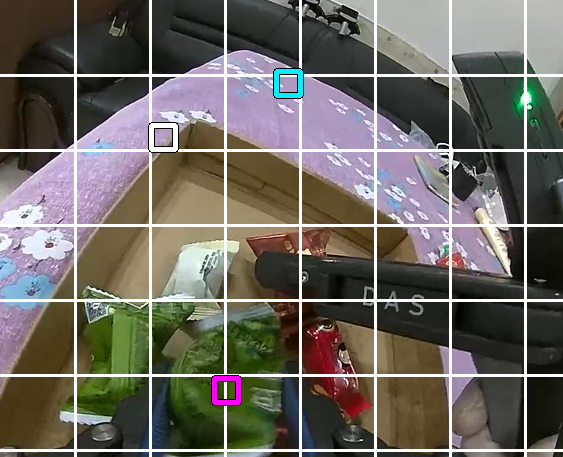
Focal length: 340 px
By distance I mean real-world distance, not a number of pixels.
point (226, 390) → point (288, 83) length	22.0 inches
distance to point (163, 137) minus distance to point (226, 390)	6.5 inches
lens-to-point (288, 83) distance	22.0 inches
